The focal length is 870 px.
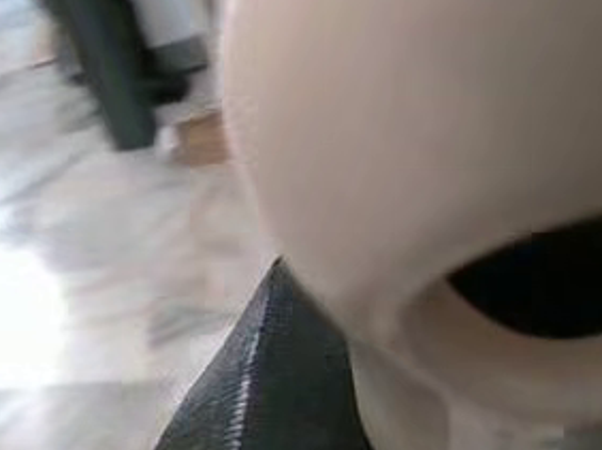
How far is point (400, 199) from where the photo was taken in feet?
0.16

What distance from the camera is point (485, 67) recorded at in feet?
0.14

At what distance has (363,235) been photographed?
52mm

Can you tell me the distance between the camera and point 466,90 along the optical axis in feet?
0.15

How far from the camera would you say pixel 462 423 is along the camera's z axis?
57 mm

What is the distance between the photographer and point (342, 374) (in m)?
0.07

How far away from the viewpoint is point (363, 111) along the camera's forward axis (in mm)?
48

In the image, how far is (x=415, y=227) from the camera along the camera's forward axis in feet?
0.16
